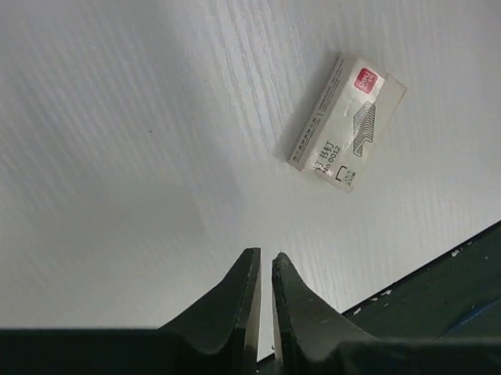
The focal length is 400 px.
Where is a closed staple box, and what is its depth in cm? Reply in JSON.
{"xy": [346, 121], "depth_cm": 17.0}
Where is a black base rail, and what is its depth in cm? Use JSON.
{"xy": [482, 282], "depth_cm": 28.1}
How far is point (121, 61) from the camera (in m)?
0.14
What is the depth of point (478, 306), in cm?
29.1
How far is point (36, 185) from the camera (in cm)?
14.6
